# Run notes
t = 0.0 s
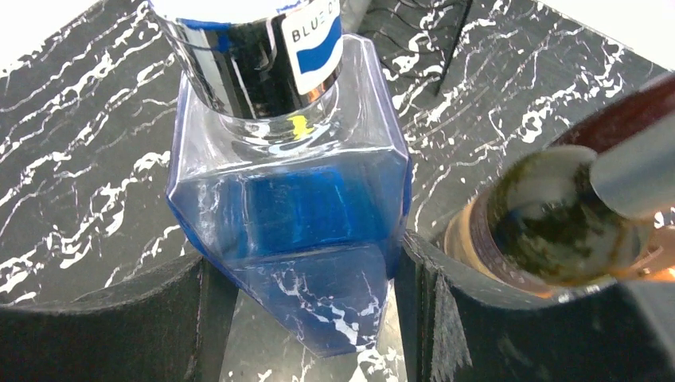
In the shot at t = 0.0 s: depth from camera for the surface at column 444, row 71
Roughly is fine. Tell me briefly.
It's about 0.43 m away.
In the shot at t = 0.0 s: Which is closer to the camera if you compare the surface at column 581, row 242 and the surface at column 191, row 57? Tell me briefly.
The surface at column 191, row 57 is closer.
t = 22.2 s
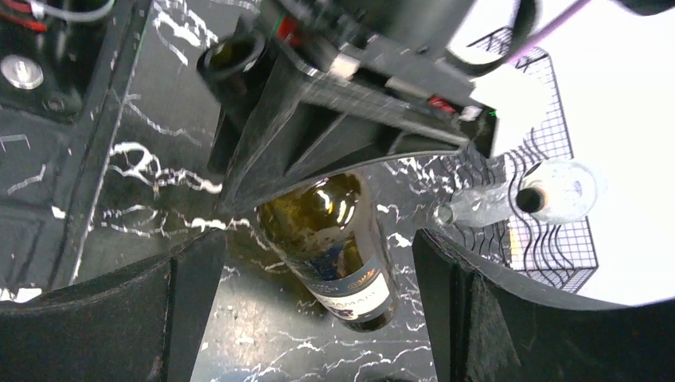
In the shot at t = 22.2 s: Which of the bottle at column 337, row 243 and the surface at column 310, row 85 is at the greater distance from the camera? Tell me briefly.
the bottle at column 337, row 243
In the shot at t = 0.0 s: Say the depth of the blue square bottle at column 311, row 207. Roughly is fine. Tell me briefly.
Approximately 0.09 m.
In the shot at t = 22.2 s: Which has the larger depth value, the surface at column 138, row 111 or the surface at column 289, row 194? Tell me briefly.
It would be the surface at column 138, row 111.
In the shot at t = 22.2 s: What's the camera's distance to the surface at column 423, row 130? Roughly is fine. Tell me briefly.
The surface at column 423, row 130 sits about 0.15 m away.
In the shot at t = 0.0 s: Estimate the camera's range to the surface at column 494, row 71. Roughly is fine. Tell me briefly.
0.43 m or so.
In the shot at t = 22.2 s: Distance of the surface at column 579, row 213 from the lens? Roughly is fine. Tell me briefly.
0.48 m from the camera.
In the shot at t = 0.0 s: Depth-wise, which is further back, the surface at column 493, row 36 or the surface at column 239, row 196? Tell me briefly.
The surface at column 493, row 36 is the farther one.
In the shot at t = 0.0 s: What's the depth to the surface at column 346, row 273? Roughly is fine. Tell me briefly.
It's about 0.11 m away.
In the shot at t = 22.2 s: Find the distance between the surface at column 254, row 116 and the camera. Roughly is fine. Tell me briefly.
I'd estimate 0.13 m.
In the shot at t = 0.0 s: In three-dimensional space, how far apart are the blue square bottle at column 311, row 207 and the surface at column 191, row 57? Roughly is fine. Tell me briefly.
Around 0.04 m.
